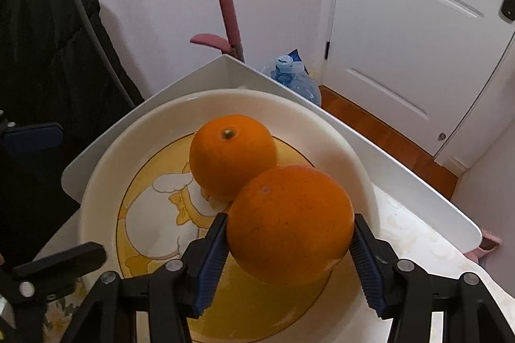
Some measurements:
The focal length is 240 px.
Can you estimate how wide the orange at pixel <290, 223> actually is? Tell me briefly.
5.5 centimeters wide.
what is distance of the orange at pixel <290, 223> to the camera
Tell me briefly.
Somewhere near 8.9 centimeters.
